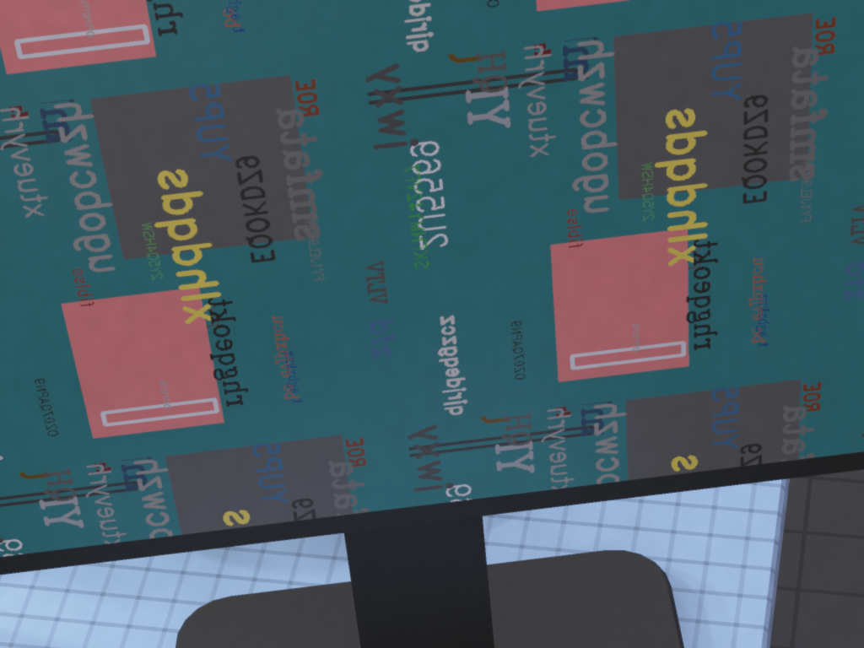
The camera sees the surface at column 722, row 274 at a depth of 0.966 meters.
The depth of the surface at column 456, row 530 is 1.064 meters.
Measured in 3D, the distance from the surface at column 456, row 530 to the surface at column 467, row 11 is 0.265 meters.
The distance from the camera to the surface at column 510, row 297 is 0.964 meters.
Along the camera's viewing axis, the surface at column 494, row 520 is 1.231 meters out.
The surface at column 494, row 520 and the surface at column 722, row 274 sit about 0.296 meters from each other.
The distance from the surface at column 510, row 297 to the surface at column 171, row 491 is 0.156 meters.
